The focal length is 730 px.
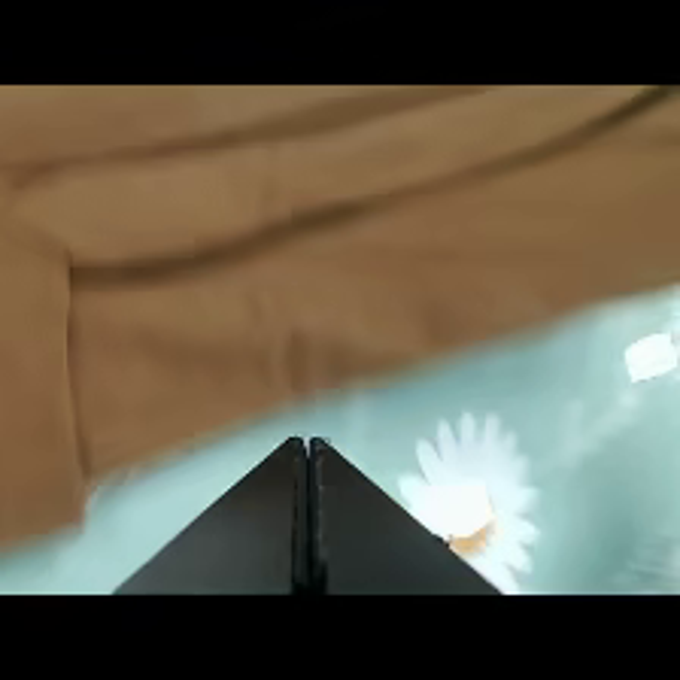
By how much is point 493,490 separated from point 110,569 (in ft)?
0.748

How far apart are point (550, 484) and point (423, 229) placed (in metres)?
0.184

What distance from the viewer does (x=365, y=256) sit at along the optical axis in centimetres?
36.3

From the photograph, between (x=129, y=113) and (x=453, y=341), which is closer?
(x=129, y=113)

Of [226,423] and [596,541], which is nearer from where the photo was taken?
[226,423]

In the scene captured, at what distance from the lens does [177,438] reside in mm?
300

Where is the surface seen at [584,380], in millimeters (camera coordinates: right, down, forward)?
(175, 19, 476)

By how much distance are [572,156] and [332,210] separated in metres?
0.206

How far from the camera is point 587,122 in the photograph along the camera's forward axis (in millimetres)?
481

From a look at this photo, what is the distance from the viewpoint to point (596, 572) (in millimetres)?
477

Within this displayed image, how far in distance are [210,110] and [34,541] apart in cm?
18.6

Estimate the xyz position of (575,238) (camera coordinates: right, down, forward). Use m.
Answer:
(0.167, -0.073, 0.471)

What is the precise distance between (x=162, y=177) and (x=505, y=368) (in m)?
0.232

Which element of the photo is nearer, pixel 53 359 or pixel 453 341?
pixel 53 359

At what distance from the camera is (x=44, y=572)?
267mm

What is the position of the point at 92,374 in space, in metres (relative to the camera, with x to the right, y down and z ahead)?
(-0.086, 0.009, 0.279)

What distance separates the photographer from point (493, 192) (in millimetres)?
422

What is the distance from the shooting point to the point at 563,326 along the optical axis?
462 millimetres

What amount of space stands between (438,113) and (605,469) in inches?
10.28

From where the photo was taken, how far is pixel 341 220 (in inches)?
13.90

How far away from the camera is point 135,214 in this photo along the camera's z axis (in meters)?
0.290
